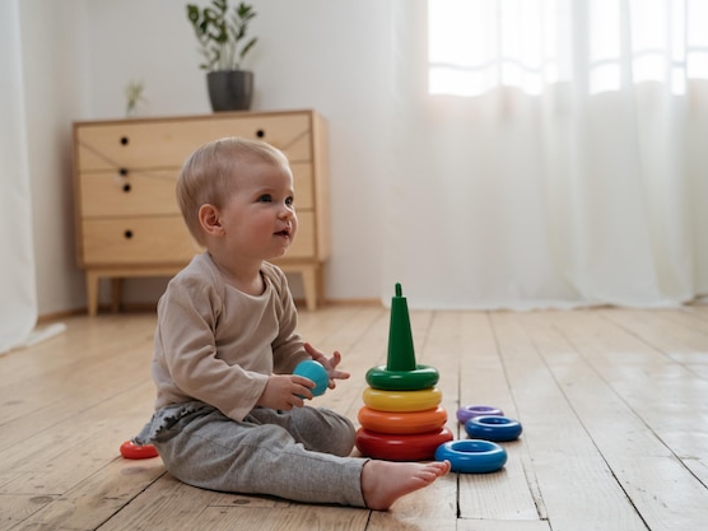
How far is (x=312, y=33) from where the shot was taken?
3.65 meters

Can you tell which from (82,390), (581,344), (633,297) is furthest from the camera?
(633,297)

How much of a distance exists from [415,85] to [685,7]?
3.64 ft

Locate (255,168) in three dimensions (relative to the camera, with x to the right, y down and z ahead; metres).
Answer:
(-0.14, -0.14, 1.16)

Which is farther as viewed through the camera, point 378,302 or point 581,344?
point 378,302

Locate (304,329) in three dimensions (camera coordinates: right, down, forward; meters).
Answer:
(-0.17, 0.22, 2.82)

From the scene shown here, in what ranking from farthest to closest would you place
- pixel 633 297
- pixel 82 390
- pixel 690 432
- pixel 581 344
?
pixel 633 297 → pixel 581 344 → pixel 82 390 → pixel 690 432

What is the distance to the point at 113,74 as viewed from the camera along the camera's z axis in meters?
3.80

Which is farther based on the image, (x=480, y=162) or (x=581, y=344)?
(x=480, y=162)

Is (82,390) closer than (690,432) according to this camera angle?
No

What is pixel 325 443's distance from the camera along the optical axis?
1.20 metres

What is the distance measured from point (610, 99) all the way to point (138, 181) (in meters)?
1.97

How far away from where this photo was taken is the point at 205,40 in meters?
3.67

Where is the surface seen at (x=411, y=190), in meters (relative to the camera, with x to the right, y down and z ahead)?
(0.25, -0.32, 3.49)

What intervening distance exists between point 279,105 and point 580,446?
270cm

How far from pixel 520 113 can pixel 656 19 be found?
0.64 meters

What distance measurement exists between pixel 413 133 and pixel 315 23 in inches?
27.2

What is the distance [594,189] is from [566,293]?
44 centimetres

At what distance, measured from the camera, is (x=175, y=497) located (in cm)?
107

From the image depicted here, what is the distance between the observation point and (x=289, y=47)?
3667mm

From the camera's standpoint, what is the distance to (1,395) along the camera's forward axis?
5.95 feet

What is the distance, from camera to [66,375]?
6.73ft

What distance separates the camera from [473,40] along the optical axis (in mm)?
3428
